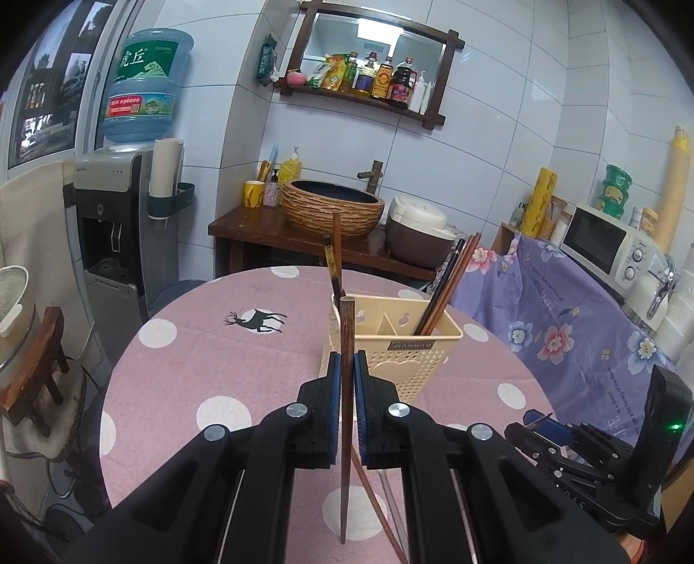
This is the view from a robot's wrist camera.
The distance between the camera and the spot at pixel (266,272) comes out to 23 inches.
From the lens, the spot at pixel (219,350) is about 14 inches away.
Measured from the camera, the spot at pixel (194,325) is 15 inches away.
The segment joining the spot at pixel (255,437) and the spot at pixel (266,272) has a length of 22 inches.
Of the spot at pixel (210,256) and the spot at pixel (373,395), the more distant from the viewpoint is the spot at pixel (210,256).
